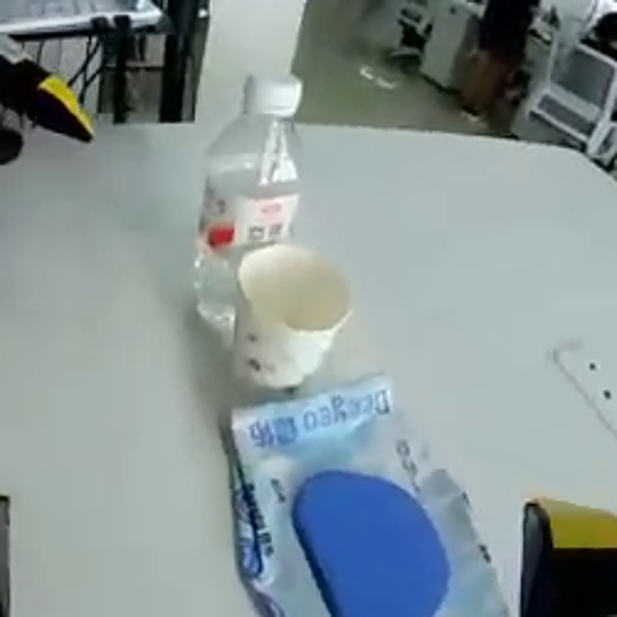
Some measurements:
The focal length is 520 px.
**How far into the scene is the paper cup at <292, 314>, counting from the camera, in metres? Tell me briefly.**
The paper cup at <292, 314> sits 0.28 metres from the camera.

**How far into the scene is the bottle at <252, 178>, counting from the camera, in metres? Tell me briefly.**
The bottle at <252, 178> sits 0.30 metres from the camera.

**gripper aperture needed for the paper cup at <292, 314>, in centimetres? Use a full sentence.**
To fit around the paper cup at <292, 314>, the fingers should spread 6 centimetres.

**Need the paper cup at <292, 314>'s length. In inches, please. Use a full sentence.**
Based on the photo, the length of the paper cup at <292, 314> is estimated at 3 inches.

